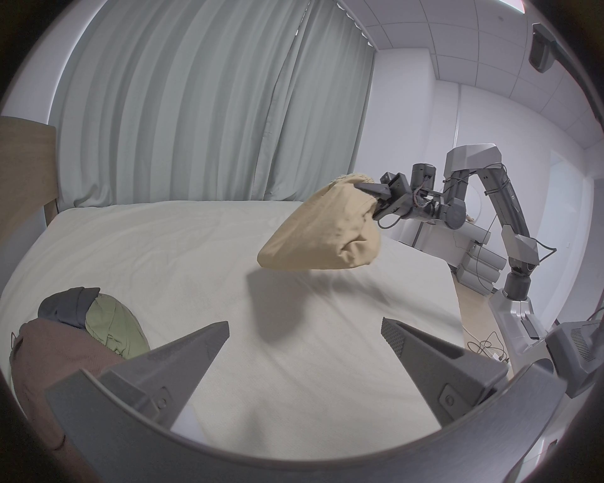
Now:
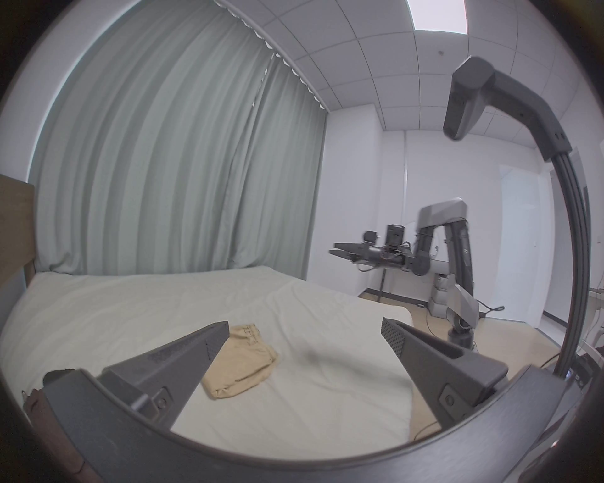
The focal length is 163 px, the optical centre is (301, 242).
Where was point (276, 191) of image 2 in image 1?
[320, 123]
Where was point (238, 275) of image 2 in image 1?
[276, 206]
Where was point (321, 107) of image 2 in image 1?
[369, 44]
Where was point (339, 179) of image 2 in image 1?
[386, 121]
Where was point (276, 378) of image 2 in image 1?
[335, 297]
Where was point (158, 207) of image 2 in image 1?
[195, 130]
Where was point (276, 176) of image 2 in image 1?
[321, 108]
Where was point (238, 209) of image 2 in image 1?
[279, 138]
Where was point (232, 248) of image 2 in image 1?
[270, 179]
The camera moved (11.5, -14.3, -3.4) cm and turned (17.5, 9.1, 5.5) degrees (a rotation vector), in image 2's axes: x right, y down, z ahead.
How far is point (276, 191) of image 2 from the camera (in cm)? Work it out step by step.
In image 1: (320, 123)
Lens distortion: too large to triangulate
Depth by eye ~ 173.5 cm
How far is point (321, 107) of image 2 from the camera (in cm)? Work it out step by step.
In image 1: (369, 44)
Lens distortion: too large to triangulate
Depth by eye ~ 216.1 cm
